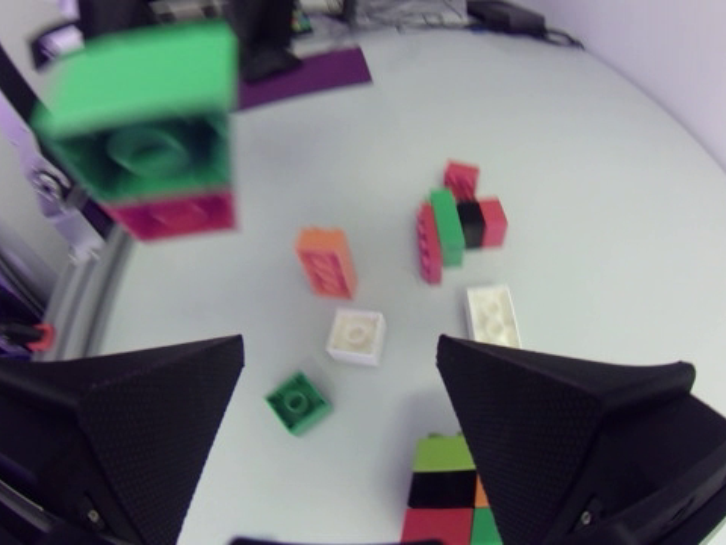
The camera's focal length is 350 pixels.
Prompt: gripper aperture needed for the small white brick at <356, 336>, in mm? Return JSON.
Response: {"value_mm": 37}

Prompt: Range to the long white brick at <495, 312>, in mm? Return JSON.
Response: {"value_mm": 219}

